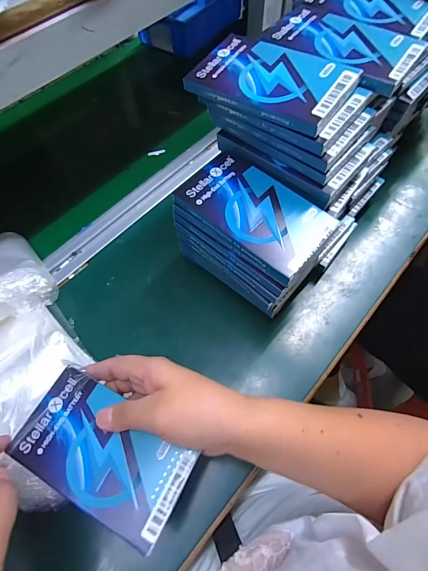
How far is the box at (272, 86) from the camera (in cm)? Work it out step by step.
Opposite edges: (206, 57), (341, 106)
Actual size ≈ 12.6 cm
Size in the image = √((341 − 206)² + (106 − 57)²) = 144 px
Focal length ≈ 340 px
Depth = focal length × actual size / size in the image = 340 × 12.6 / 144 = 29.8 cm
